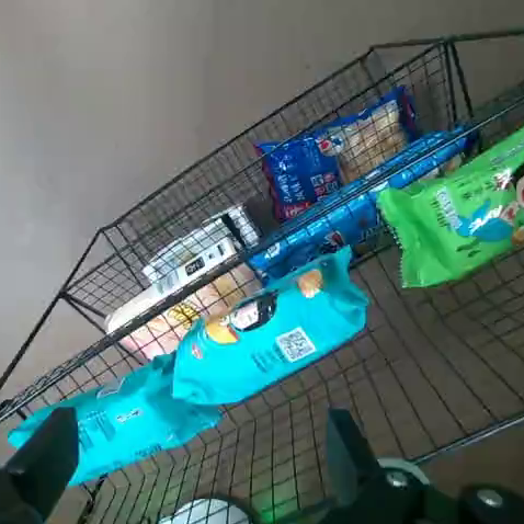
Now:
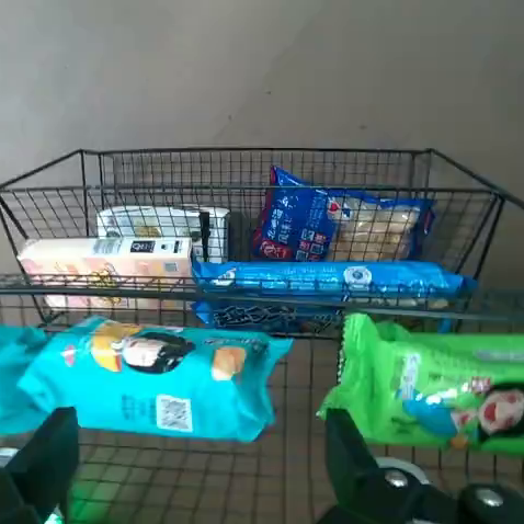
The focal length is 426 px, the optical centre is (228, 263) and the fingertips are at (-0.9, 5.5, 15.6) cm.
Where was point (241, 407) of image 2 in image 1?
[340, 305]
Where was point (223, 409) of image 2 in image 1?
[327, 315]
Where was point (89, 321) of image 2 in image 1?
[194, 323]
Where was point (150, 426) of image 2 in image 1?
[285, 366]
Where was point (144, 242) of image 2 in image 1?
[194, 263]
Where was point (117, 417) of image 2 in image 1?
[258, 375]
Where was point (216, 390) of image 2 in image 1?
[314, 305]
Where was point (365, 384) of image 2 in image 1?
[422, 238]
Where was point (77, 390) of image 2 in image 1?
[217, 374]
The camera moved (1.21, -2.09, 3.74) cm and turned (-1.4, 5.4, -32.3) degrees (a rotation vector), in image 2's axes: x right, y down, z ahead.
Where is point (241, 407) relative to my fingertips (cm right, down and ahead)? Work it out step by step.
Same point in image 1: (340, 305)
Lens distortion: small
Corrected for the turn = (340, 305) rotated by (1.4, -5.4, 32.3) degrees = (264, 336)
Shift in y = 336 - 407 = -71 px
Pixels from centre = 336 - 263 = 73 px
Depth = (focal length × move down - pixels from centre × move ahead) / shift = (426 × (-2.09) - 73 × 3.74) / (-71) = (-890.34 - 273.02) / (-71) = -1163.36 / (-71) = 16.4 cm
Right of the camera = (x - centre x) × depth / focal length = (241 - 228) × 16.4 / 426 = 0.5 cm
Down from the camera = (y - centre y) × depth / focal length = (407 - 263) × 16.4 / 426 = 5.5 cm
Offset = (right, down, depth) - fingertips = (0.5, 5.5, 16.4) - (-0.9, 5.5, 15.6) = (1.4, 0.0, 0.8) cm
Between the fingers? maybe
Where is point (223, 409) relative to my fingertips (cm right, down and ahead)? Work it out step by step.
Same point in image 1: (327, 315)
Lens distortion: small
Corrected for the turn = (327, 315) rotated by (1.4, -5.4, 32.3) degrees = (248, 337)
Shift in y = 337 - 409 = -72 px
Pixels from centre = 337 - 263 = 74 px
Depth = (focal length × move down - pixels from centre × move ahead) / shift = (426 × (-2.09) - 74 × 3.74) / (-72) = (-890.34 - 276.76) / (-72) = -1167.1 / (-72) = 16.2 cm
Right of the camera = (x - centre x) × depth / focal length = (223 - 228) × 16.2 / 426 = -0.2 cm
Down from the camera = (y - centre y) × depth / focal length = (409 - 263) × 16.2 / 426 = 5.6 cm
Offset = (right, down, depth) - fingertips = (-0.2, 5.6, 16.2) - (-0.9, 5.5, 15.6) = (0.7, 0.1, 0.6) cm
Between the fingers? maybe
